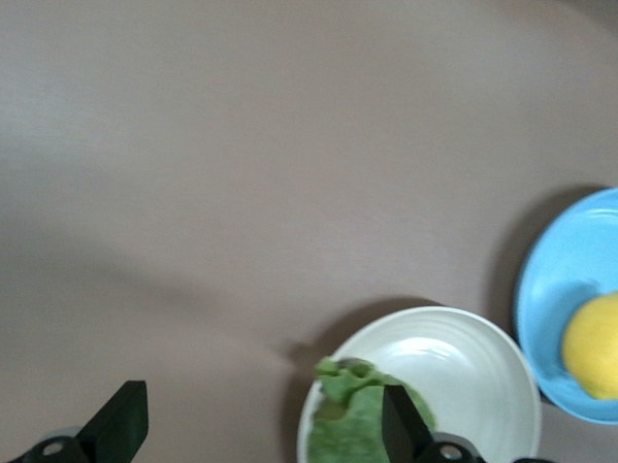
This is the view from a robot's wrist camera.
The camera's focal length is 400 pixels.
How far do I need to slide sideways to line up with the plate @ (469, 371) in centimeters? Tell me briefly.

Best guess: 15.5 centimetres right.

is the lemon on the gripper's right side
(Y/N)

Y

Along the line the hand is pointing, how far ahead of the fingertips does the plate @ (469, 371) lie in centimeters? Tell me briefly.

Approx. 15.5 centimetres.

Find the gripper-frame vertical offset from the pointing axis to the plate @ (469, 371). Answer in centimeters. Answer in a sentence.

You'd move 4.9 centimetres down.

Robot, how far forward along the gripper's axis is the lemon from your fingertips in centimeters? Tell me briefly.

Still 13.7 centimetres.

